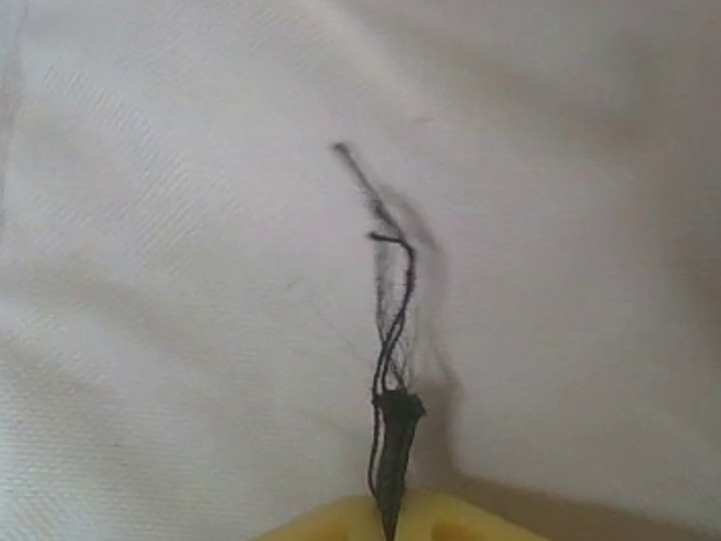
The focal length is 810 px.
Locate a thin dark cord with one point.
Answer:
(391, 429)

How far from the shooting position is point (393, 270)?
4.35 inches

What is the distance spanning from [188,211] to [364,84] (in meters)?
0.030

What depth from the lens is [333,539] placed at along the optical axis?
0.080 m

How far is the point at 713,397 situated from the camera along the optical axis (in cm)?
10.5

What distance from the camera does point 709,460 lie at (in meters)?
0.103

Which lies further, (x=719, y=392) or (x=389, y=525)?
(x=719, y=392)

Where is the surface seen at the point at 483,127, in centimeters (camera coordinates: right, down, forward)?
(1.7, -2.0, 11.2)

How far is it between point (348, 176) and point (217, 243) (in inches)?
0.80

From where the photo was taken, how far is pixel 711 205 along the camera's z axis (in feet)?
0.372

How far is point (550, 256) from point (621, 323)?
0.013 meters

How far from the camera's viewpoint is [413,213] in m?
0.112

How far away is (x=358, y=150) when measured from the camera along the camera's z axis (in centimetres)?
11.3

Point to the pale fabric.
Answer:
(640,154)

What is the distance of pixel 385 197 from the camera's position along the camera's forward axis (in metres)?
0.113

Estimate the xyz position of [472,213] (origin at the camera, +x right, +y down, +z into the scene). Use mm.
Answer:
(16, -8, 112)

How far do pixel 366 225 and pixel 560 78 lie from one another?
0.035 metres
